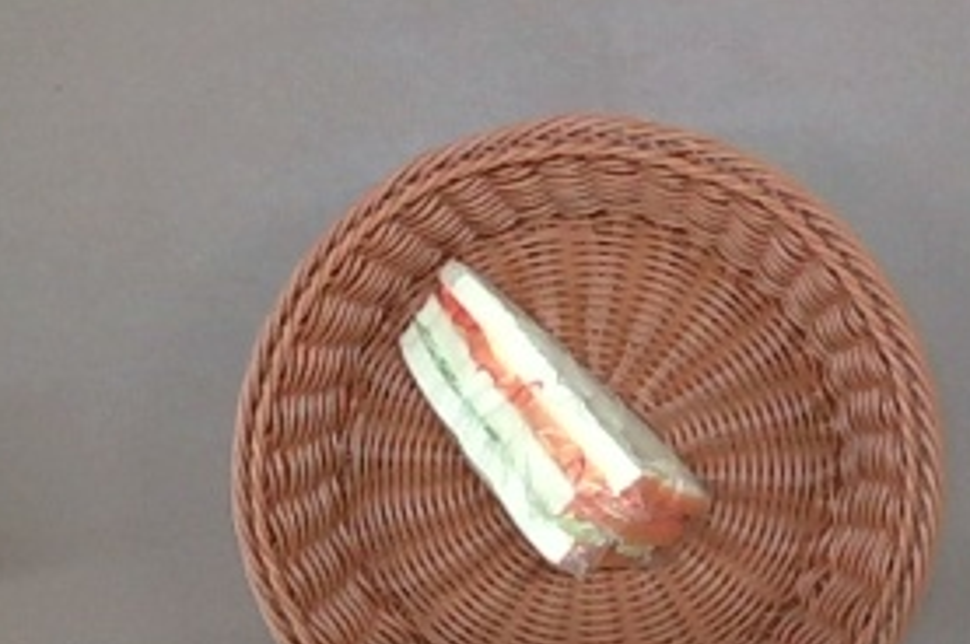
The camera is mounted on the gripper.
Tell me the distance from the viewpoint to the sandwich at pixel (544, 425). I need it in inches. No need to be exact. roughly 20in
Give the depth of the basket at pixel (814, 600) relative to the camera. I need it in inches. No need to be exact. roughly 23in
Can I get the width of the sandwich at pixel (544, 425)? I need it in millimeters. roughly 56mm
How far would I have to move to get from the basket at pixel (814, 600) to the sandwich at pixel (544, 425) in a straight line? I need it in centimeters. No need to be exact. roughly 16cm
